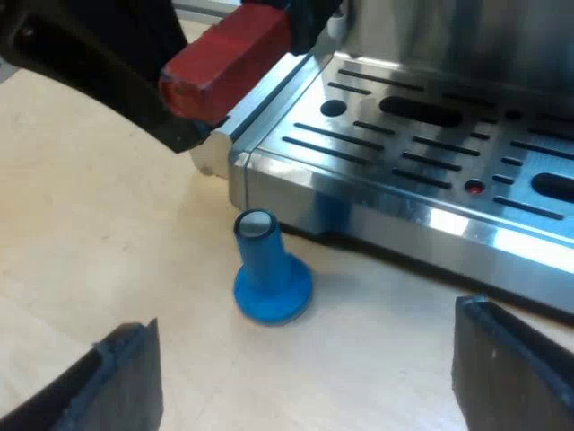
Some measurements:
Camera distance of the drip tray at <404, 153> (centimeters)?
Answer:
Approx. 34 centimeters.
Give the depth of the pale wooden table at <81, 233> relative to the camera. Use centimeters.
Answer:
Approx. 41 centimeters.
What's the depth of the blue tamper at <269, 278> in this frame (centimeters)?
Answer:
Approx. 32 centimeters.
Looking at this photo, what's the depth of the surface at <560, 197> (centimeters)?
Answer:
Approx. 31 centimeters.
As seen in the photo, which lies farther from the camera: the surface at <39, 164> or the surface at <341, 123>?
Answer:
The surface at <39, 164>.
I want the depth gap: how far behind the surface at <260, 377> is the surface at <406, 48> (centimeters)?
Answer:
Approx. 8 centimeters.
